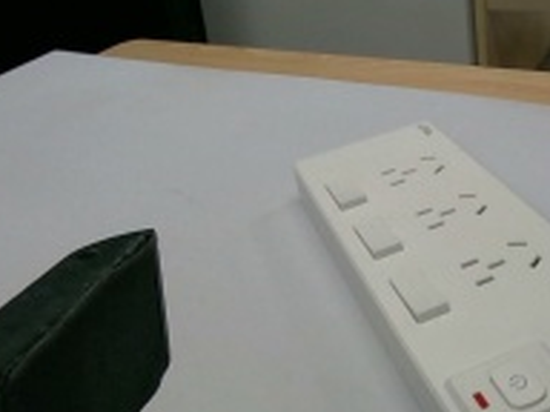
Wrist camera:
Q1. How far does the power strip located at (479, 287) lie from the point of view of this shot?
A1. 9.2 in

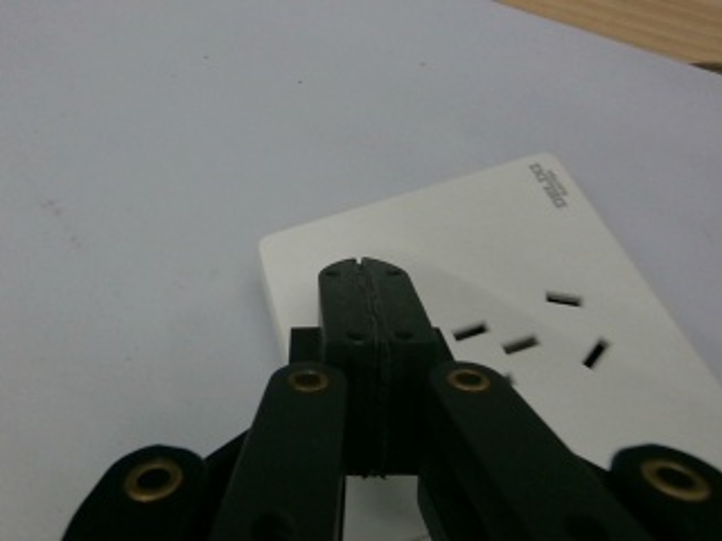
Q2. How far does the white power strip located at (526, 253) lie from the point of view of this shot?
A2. 4.8 in

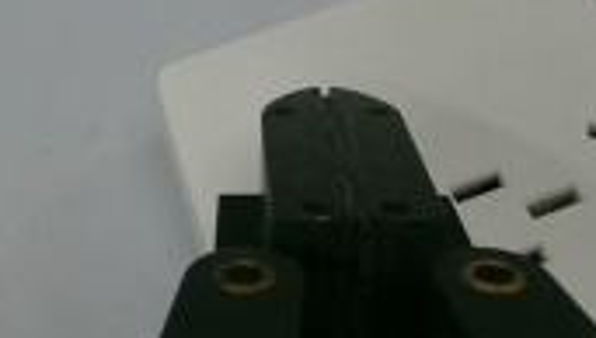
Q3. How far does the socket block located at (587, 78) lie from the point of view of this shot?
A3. 4.8 in

